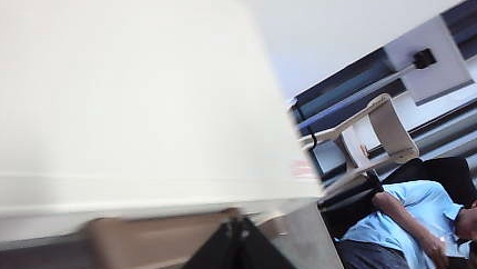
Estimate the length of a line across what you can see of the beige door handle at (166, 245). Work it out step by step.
Actual size ≈ 2.5 cm
Endpoints: (164, 218), (168, 266)
Apparent size = √((168 − 164)² + (266 − 218)²) = 48 px
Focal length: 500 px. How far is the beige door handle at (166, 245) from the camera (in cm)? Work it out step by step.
Distance = focal length × actual size / apparent size = 500 × 2.5 / 48 = 26.0 cm
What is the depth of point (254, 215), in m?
0.374
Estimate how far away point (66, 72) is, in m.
0.223
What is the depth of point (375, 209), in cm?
225.8
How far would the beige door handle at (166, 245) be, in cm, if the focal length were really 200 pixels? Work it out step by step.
Distance = focal length × actual size / apparent size = 200 × 2.5 / 48 = 10.4 cm
